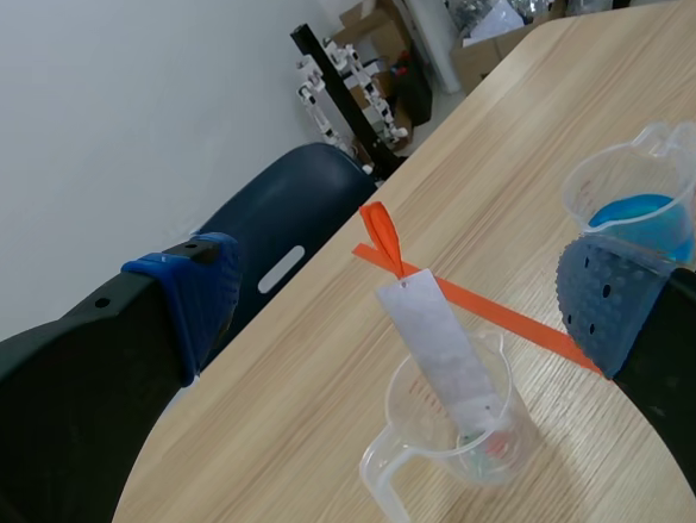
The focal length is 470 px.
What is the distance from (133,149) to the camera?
4.188 feet

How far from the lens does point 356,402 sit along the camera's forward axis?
1.528 feet

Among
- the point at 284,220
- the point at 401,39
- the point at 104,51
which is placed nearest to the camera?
the point at 284,220

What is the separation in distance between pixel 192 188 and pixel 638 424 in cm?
132.1

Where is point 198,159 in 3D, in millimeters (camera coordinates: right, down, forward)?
(-465, -318, 1457)

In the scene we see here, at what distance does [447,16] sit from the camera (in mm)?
2299

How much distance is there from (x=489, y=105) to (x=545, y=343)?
447 mm

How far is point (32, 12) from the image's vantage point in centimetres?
115.0

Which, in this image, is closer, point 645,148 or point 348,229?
point 645,148

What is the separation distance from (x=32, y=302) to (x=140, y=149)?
517 millimetres

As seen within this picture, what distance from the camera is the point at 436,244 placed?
1.842 ft

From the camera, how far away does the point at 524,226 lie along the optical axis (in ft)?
1.650

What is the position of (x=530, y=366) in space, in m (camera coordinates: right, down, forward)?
(0.153, 0.088, 0.391)

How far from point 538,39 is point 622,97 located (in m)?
0.274

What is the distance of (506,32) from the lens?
2.057 meters

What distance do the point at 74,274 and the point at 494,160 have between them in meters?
0.941

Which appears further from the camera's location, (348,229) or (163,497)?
(348,229)

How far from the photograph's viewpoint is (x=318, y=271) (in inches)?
25.96

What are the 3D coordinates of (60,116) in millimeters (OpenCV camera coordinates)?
(-700, -354, 1140)

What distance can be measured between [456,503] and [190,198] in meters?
1.239

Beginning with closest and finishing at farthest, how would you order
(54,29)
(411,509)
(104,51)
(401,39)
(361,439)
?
1. (411,509)
2. (361,439)
3. (54,29)
4. (104,51)
5. (401,39)

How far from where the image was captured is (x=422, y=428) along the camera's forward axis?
37.1 centimetres

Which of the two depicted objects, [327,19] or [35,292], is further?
[327,19]
